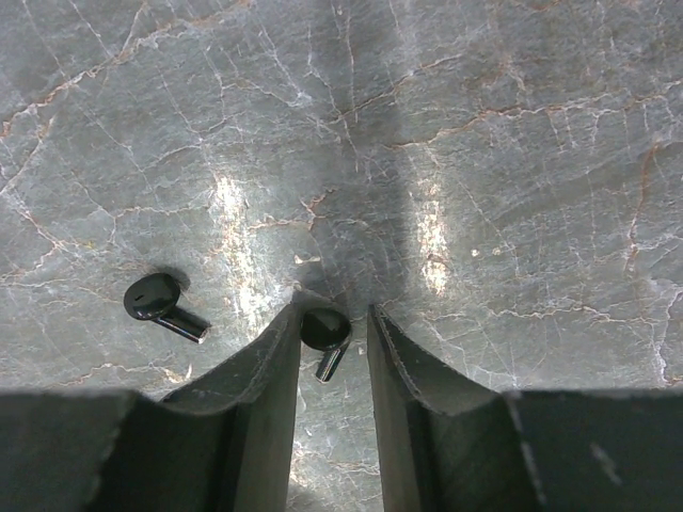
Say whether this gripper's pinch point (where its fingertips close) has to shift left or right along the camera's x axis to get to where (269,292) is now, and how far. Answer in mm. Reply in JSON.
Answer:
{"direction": "left", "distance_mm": 23}

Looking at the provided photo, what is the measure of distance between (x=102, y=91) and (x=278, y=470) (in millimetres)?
122

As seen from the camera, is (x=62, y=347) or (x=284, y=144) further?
(x=62, y=347)

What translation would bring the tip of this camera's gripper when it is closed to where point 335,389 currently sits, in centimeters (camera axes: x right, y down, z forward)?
(0.0, 3.2, 1.5)

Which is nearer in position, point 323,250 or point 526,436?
point 526,436

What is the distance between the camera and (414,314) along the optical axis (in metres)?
0.15

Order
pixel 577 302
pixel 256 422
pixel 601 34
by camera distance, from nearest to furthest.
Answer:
1. pixel 256 422
2. pixel 601 34
3. pixel 577 302

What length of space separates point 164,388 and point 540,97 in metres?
0.17

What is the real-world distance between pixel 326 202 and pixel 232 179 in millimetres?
32

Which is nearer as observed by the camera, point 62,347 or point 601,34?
point 601,34

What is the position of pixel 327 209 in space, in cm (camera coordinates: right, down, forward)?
(-0.4, -1.6, 13.9)

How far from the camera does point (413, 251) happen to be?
0.470 ft

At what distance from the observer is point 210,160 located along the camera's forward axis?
0.444 ft

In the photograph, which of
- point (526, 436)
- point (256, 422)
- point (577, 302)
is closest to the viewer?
point (526, 436)

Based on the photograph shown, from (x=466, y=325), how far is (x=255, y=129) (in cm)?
10.0

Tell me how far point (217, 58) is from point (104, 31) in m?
0.03

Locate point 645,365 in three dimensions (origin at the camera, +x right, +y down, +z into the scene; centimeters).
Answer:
(11.5, 4.1, 15.5)

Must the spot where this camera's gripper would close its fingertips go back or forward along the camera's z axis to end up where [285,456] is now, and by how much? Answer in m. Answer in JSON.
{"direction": "back", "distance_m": 0.047}

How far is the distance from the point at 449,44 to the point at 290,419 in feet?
0.38

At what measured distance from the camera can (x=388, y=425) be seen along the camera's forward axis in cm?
8.7

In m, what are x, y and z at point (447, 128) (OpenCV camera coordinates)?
(0.034, -0.040, 0.129)

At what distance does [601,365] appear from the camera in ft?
0.51

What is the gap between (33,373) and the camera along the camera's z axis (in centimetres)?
16.7

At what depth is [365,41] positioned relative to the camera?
12.2 centimetres

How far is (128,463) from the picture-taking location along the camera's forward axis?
0.03 m

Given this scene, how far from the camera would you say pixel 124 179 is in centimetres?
13.9

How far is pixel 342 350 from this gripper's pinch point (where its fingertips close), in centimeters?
1.6
